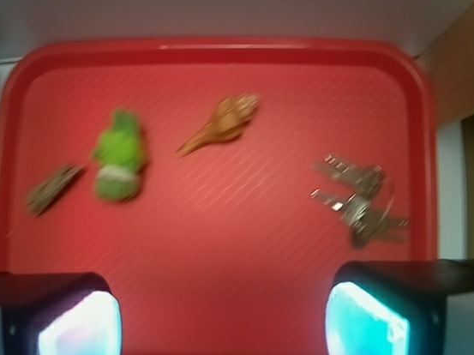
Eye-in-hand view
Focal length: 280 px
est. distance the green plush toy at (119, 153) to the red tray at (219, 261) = 12.8 centimeters
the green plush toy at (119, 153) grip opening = 4.5 centimeters
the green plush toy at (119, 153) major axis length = 7.7 centimeters
